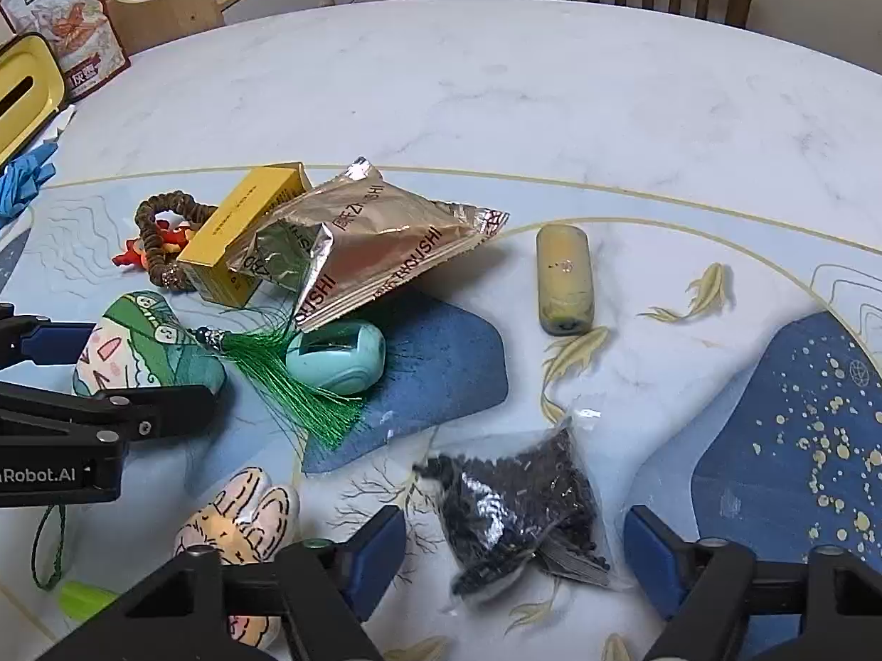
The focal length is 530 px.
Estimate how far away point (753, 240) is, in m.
0.238
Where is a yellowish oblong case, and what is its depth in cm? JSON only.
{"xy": [565, 278], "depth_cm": 20.7}
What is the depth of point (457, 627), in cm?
15.8
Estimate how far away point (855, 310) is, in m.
0.215
